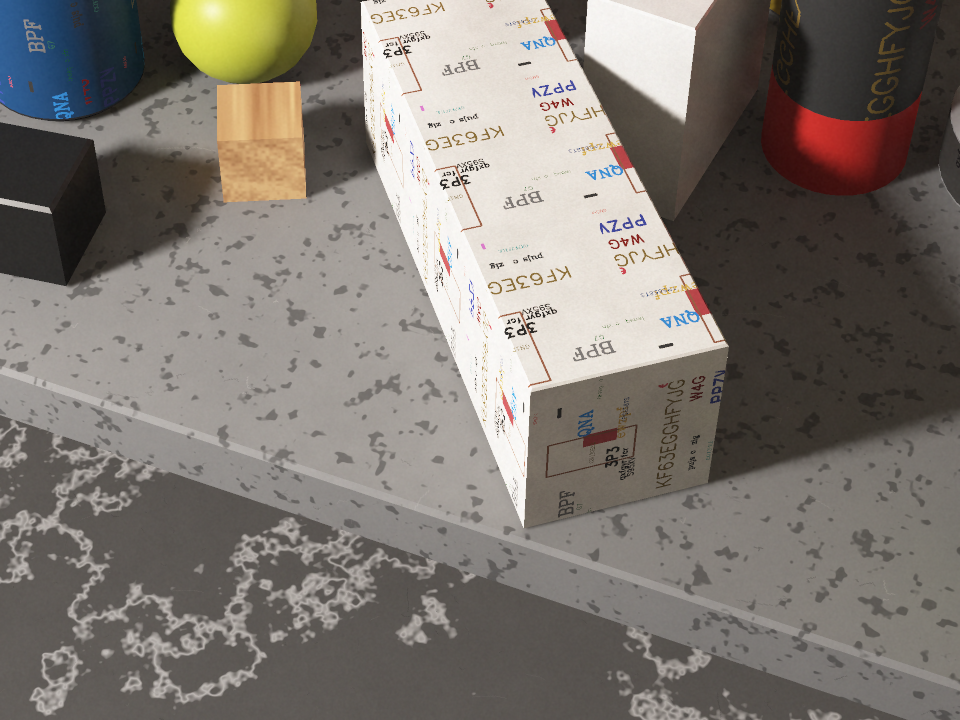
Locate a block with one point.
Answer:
(261, 141)

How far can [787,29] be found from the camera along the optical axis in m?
0.79

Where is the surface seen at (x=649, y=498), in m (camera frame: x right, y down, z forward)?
(0.060, 0.049, 0.722)

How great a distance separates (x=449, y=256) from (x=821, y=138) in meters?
0.17

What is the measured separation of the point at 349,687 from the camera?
173.5cm

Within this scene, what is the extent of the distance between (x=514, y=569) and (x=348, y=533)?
1131 millimetres

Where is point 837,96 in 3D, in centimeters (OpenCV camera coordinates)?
(13.7, -10.1, 78.7)

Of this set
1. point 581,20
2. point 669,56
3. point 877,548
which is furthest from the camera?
point 581,20

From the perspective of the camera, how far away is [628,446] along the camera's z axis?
695 millimetres

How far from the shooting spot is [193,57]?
0.84 meters

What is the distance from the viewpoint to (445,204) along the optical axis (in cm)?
71.9

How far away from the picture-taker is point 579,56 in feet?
2.88

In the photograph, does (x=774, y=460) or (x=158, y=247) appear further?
(x=158, y=247)

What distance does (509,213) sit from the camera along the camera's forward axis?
710mm

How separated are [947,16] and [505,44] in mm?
237

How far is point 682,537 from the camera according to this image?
711 millimetres

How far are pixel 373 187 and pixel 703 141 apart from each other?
133 millimetres
